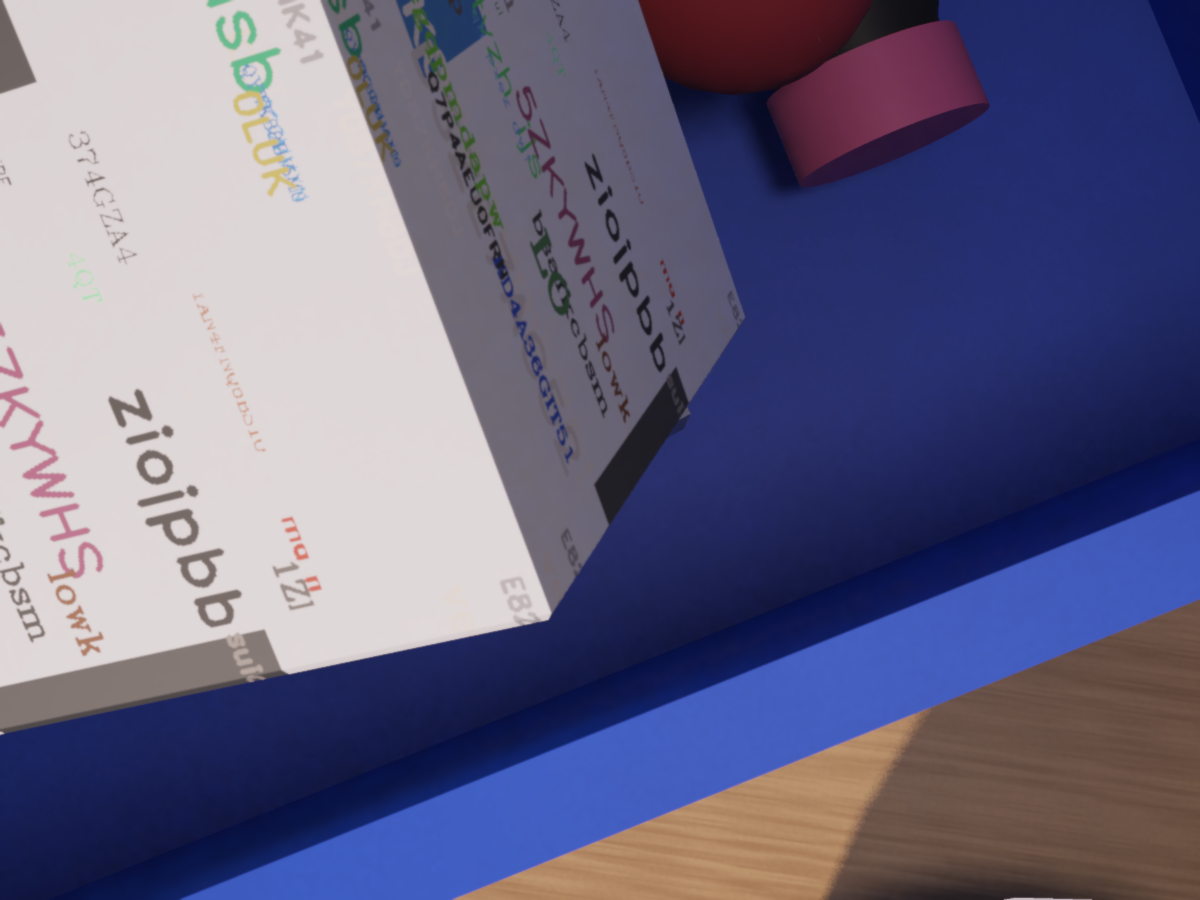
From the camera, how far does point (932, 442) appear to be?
381mm

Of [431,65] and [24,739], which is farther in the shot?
[24,739]

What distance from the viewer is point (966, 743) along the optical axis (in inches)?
15.01

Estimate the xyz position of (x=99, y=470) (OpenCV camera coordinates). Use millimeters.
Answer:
(-41, 2, 199)

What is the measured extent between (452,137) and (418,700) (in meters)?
0.195

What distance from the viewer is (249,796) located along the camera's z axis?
377 millimetres

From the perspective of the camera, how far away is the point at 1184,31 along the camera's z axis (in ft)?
1.227

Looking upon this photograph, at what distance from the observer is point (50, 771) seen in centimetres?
37.8

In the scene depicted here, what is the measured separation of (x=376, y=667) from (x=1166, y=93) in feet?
0.504

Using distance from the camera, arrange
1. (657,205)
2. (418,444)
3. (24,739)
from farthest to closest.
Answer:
(24,739), (657,205), (418,444)

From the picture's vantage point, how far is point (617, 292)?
0.222 meters

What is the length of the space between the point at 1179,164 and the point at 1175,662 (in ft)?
0.257

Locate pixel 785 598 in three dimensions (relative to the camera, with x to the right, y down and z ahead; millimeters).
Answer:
(29, 23, 379)

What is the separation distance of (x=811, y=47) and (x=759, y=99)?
0.071 meters

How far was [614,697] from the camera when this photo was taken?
10.88 inches

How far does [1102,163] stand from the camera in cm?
38.4

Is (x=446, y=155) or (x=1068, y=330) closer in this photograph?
(x=446, y=155)

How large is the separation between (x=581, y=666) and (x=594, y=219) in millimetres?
167

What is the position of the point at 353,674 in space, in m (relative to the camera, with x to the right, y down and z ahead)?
(-0.038, 0.035, 0.379)

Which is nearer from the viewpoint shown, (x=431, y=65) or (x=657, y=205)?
(x=431, y=65)

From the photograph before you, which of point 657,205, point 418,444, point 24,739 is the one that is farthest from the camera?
point 24,739

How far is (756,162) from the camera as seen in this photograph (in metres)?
0.384

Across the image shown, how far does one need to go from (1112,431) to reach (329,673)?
0.128m
